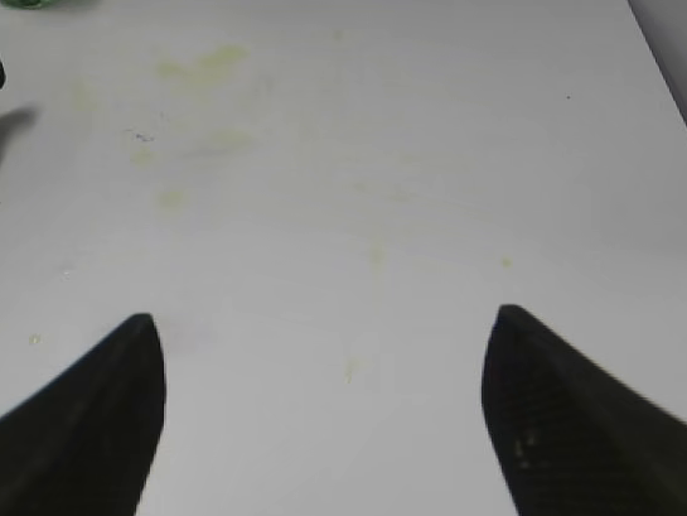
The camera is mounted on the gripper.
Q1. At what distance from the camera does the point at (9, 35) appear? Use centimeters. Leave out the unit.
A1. 49.6

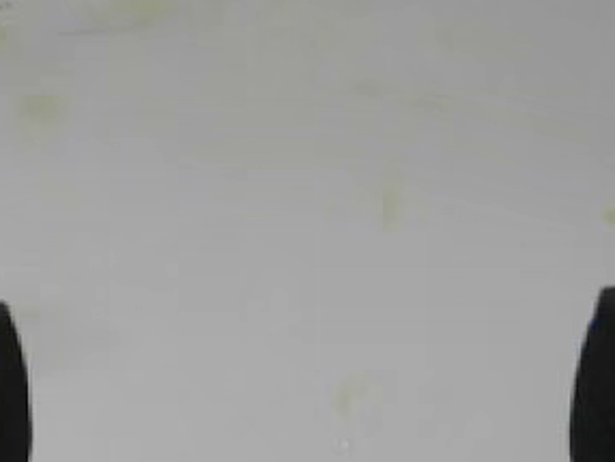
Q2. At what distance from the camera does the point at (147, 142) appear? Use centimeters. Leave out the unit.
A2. 39.6

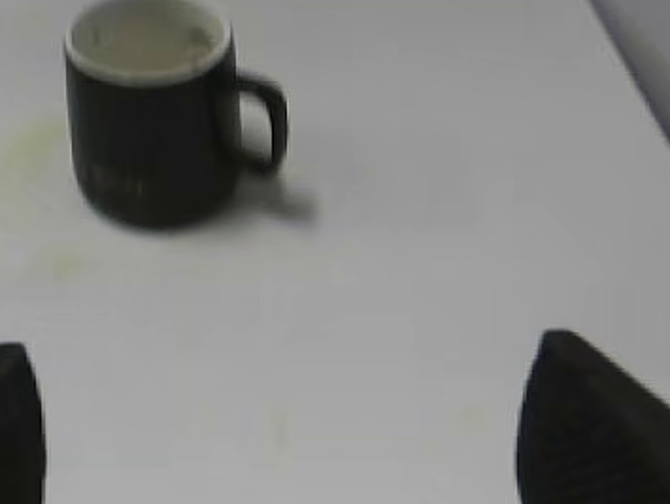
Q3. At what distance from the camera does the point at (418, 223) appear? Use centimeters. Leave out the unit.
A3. 48.9

